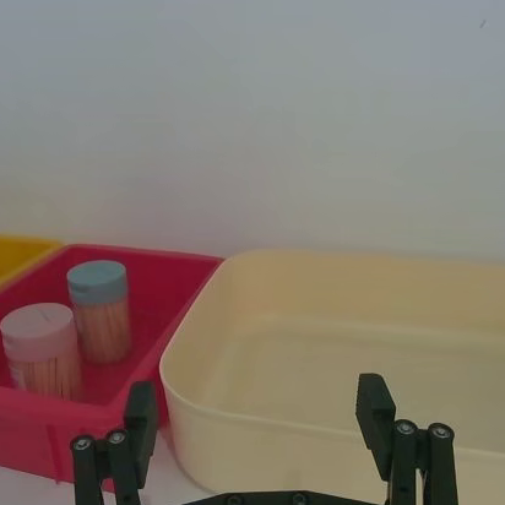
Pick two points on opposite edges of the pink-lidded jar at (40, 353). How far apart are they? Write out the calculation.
Physical size ≈ 4.3 cm
Edges: (8, 358), (77, 348)
Size in the image = √((77 - 8)² + (358 - 348)²) = 70 px
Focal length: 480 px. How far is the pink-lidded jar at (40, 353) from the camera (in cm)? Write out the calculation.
Distance = focal length · physical size / size in the image = 480 · 4.3 / 70 = 29.5 cm
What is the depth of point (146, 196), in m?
0.48
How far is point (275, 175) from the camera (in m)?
0.44
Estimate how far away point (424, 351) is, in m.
0.40
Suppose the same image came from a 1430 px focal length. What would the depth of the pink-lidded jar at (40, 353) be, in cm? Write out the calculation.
Distance = focal length · physical size / size in the image = 1430 · 4.3 / 70 = 87.8 cm
